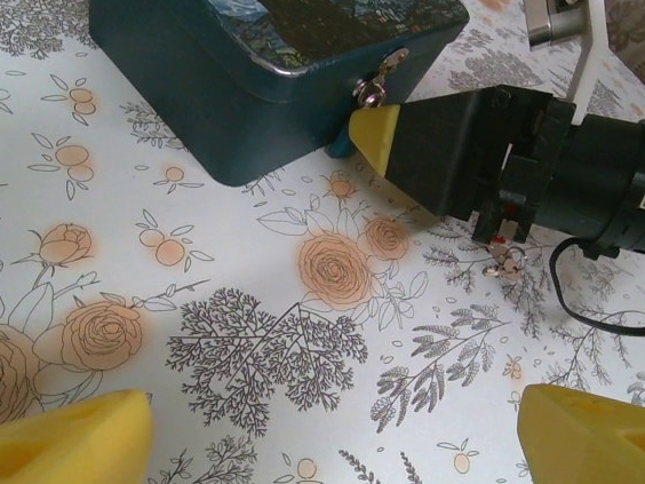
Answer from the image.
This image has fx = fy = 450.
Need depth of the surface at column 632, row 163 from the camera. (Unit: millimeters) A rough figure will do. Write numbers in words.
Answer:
One hundred eighty-two millimetres
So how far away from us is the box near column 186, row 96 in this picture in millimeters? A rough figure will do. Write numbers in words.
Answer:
Two hundred two millimetres
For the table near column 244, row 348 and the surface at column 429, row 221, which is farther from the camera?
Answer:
The surface at column 429, row 221
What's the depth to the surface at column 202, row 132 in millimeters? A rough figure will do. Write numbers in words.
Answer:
Two hundred six millimetres
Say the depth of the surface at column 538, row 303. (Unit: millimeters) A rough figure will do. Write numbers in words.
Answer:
Two hundred seventy-four millimetres
